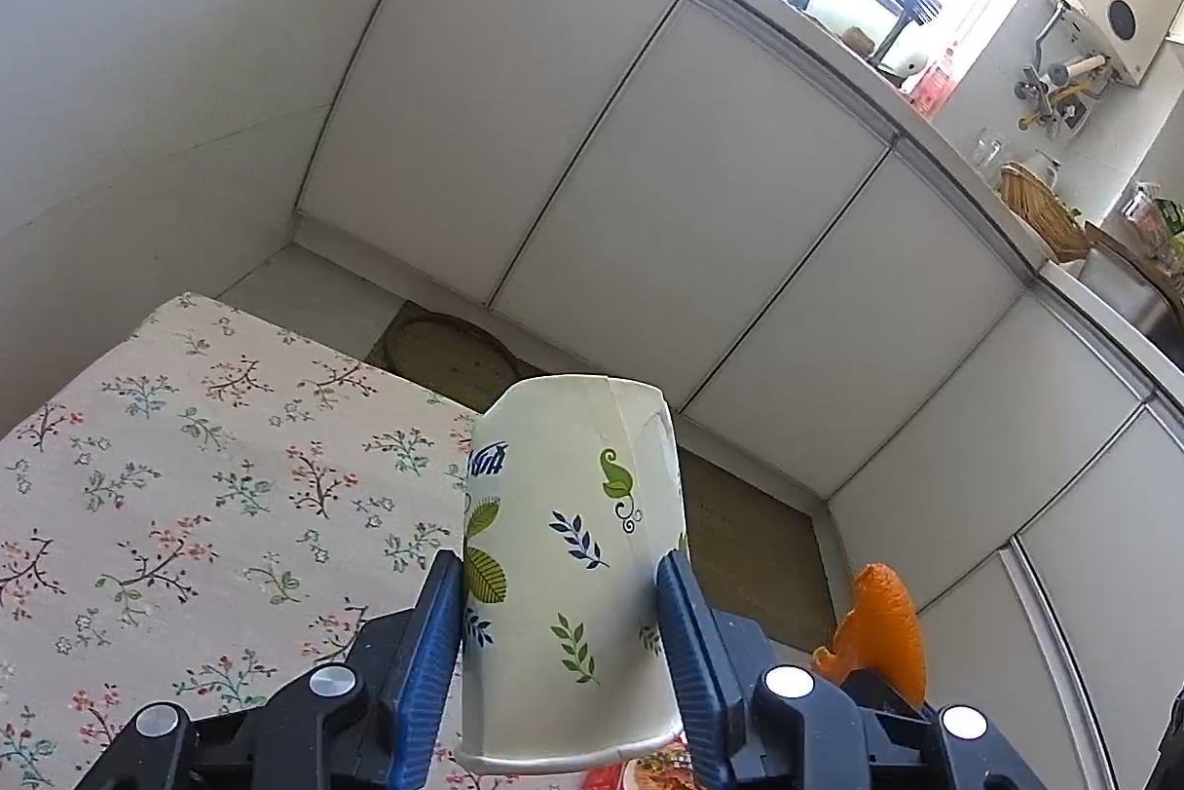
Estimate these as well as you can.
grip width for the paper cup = 3.6 centimetres
